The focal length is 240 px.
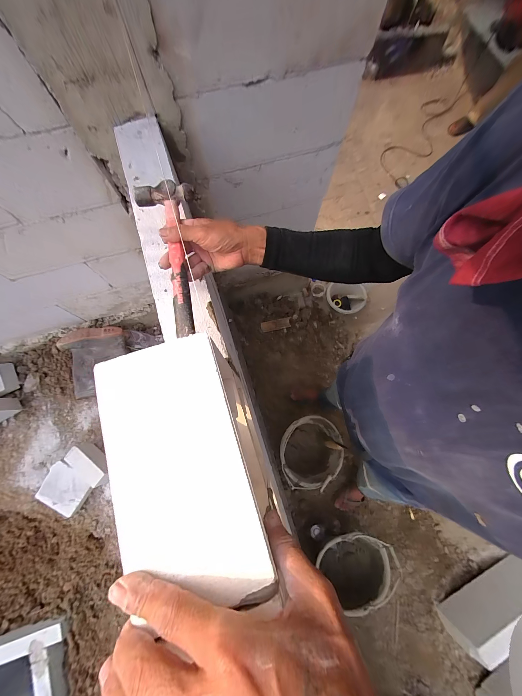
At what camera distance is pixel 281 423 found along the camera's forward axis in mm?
1245

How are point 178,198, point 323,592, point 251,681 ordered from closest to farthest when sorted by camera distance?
point 251,681 → point 323,592 → point 178,198

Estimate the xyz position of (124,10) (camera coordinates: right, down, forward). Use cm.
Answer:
(-21.7, -53.7, 38.6)

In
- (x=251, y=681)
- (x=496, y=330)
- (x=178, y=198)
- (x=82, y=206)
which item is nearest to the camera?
(x=251, y=681)

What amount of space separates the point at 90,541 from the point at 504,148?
1.715 meters

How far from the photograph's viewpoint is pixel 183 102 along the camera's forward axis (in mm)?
537

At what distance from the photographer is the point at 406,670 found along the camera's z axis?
1.003 meters

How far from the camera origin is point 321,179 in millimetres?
863

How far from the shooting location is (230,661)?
0.412 ft

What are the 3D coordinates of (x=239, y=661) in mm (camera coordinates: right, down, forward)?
(-11, 163, 126)

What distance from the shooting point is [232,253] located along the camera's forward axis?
392mm

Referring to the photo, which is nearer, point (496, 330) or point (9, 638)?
point (496, 330)

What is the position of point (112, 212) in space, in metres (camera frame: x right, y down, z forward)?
(-0.439, -0.400, 0.716)

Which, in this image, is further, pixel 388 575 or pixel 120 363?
pixel 388 575

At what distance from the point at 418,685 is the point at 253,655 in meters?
1.614

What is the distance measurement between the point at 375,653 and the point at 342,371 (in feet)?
4.253

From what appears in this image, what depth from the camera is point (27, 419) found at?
1139 mm

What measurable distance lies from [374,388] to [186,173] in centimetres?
73.6

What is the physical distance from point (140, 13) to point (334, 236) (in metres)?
0.475

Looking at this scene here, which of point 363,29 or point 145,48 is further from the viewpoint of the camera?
point 363,29

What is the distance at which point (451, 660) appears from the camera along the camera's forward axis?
1.019 metres

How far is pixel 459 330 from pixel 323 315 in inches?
56.15

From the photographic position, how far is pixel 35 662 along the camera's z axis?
1022mm
